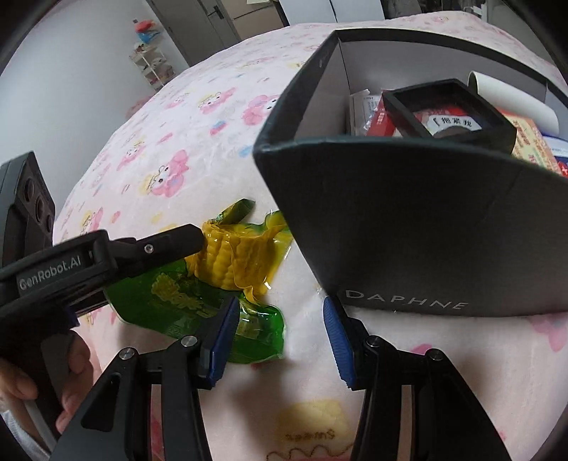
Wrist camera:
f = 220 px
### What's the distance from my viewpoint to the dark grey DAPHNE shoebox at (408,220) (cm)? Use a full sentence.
Seen from the camera, the dark grey DAPHNE shoebox at (408,220) lies at a depth of 4.6 cm.

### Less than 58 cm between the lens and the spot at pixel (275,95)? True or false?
true

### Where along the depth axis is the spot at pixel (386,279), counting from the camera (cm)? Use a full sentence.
The distance from the camera to the spot at pixel (386,279) is 7.9 cm.

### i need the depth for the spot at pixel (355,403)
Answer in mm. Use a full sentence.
The depth of the spot at pixel (355,403) is 87 mm.

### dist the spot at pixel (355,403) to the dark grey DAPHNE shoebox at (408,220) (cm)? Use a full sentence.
The distance from the spot at pixel (355,403) to the dark grey DAPHNE shoebox at (408,220) is 10.0 cm.

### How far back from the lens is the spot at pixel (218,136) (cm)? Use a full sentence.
From where the picture was taken, the spot at pixel (218,136) is about 25.9 cm away.

